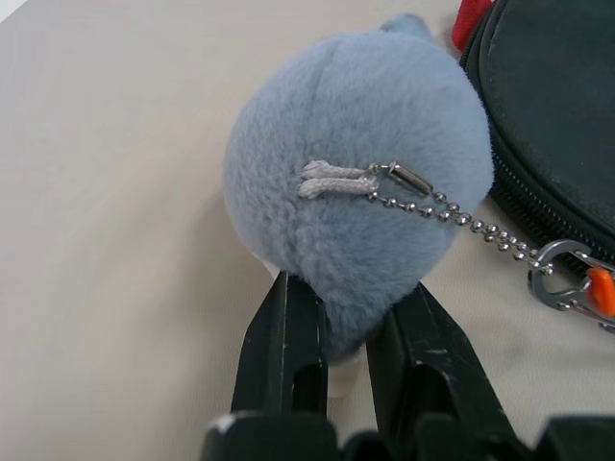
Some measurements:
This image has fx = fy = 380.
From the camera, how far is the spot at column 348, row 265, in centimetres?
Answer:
6.8 cm
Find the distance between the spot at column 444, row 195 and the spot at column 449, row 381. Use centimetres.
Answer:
3.3 cm
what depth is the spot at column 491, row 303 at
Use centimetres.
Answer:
12.1 cm
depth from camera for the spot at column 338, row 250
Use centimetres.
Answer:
6.8 cm
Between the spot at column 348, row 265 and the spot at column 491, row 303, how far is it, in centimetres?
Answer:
7.6 cm
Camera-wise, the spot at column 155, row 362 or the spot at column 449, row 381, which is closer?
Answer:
the spot at column 449, row 381
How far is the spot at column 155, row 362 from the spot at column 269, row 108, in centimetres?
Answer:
8.7 cm
